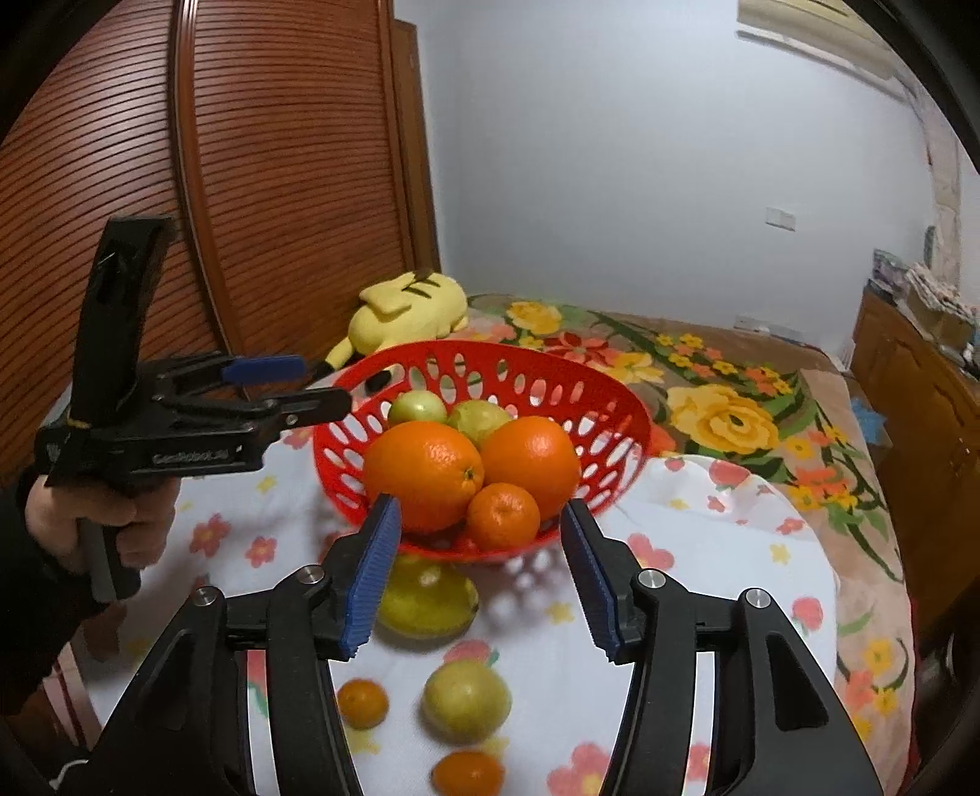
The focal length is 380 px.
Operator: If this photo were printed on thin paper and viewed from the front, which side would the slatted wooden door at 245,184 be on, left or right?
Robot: Left
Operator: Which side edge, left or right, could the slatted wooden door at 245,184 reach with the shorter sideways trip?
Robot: Left
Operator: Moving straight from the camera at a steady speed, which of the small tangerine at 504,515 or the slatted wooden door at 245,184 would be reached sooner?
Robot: The small tangerine
